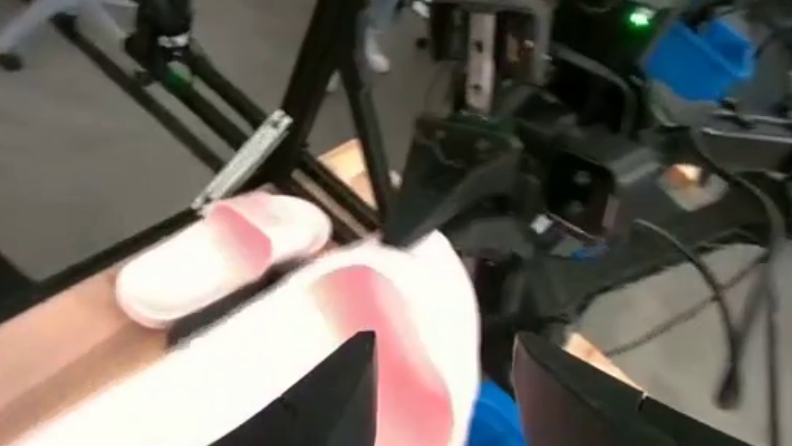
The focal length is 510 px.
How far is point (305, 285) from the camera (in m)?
0.197
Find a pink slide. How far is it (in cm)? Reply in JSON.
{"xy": [263, 229], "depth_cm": 54.1}
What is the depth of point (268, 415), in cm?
6.8
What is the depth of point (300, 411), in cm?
6.9
